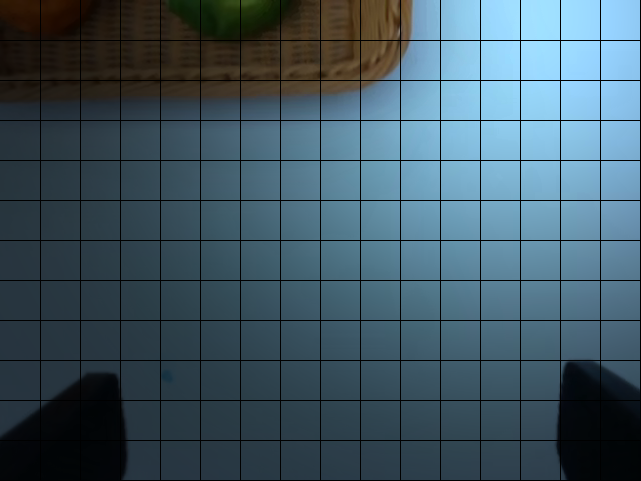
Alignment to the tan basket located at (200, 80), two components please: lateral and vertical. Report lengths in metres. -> left by 0.071 m, then up by 0.029 m
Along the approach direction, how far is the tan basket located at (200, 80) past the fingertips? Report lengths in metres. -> 0.253 m
